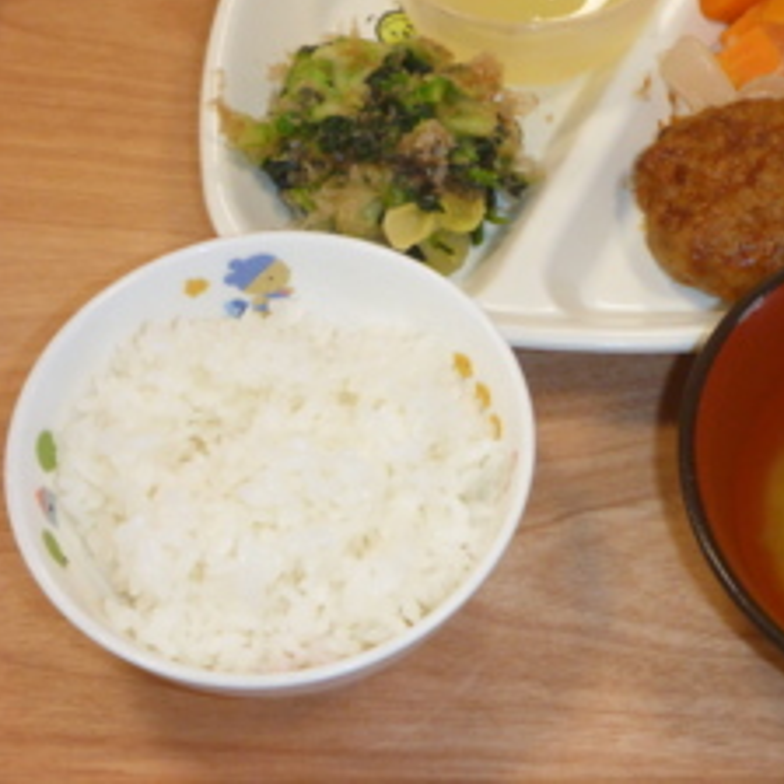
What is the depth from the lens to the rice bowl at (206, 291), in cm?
41.0
